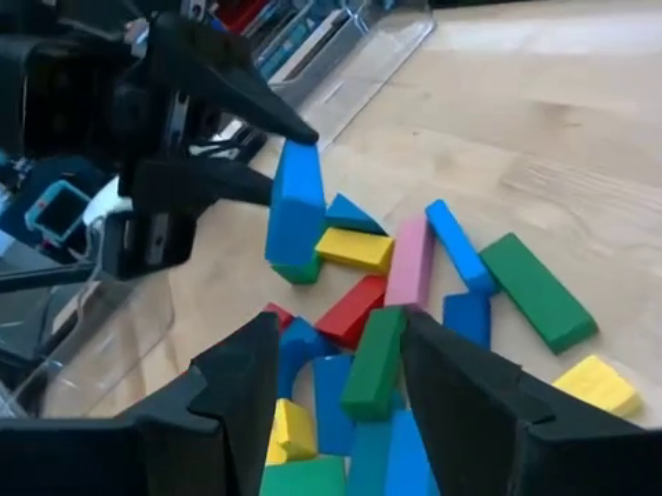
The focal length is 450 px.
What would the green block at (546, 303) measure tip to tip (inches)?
2.9 inches
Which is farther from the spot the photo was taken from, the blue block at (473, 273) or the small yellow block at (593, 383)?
The blue block
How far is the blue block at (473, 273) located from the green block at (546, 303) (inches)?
1.6 inches
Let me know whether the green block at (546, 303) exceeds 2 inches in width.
No
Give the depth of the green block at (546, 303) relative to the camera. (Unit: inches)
9.1 inches
